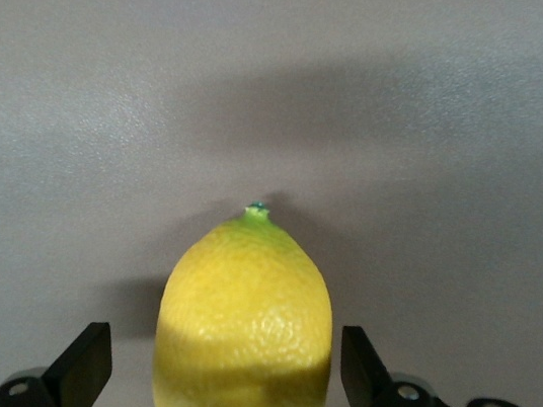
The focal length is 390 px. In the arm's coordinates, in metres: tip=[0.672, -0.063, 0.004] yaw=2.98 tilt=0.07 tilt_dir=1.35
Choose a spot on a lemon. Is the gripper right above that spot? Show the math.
Lemon: at (243, 334)
Spot straight below the gripper: (226, 345)
Offset right in the image ≈ 0.008 m
Offset up in the image ≈ 0.029 m
Image right, in the arm's axes = (cos(yaw), sin(yaw)) = (cos(2.98), sin(2.98)) = (-0.987, 0.161)
Image up, in the arm's axes = (-sin(yaw), cos(yaw)) = (-0.161, -0.987)
Move = offset right × image right + offset up × image up = 0.008 × (-0.987, 0.161) + 0.029 × (-0.161, -0.987) = (-0.013, -0.027) m
Target = tip + move = (0.672, -0.063) + (-0.013, -0.027) = (0.659, -0.090) m
Distance to move = √((-0.013)² + (-0.027)²) = 0.030 m
Lined up (within 0.02 m)? 0.030 ≥ 0.02, so no
